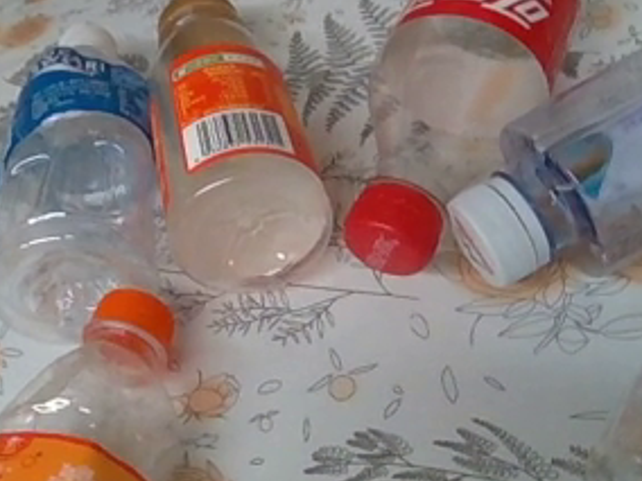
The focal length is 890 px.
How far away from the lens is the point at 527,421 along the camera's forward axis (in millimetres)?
280

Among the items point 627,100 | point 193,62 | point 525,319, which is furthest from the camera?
point 193,62

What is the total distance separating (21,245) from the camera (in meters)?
0.30

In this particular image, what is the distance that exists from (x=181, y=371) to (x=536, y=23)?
0.577ft

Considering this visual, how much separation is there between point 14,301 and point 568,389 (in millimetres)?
189

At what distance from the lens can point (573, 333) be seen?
11.60 inches

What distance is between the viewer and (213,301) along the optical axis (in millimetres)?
341

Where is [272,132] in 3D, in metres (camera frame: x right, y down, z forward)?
(-0.017, -0.038, 0.307)

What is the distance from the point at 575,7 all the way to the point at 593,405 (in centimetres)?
14.7

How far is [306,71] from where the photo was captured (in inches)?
16.23

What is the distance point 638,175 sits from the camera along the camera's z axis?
0.902ft

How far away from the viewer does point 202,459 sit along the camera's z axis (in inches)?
11.75

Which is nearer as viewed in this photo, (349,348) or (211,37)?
(349,348)

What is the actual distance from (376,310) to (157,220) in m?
0.09

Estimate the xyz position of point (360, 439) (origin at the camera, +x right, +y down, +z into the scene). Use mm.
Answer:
(11, 63, 290)

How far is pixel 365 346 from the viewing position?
311 millimetres

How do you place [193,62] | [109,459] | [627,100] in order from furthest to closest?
[193,62], [627,100], [109,459]

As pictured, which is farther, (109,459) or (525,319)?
(525,319)

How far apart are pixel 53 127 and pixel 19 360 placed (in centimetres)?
9.6

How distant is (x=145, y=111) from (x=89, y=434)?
15.2cm

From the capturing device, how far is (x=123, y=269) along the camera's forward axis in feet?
1.04

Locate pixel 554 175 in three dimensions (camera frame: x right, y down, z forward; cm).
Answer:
(6.8, -2.0, 27.5)

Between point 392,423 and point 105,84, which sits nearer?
point 392,423
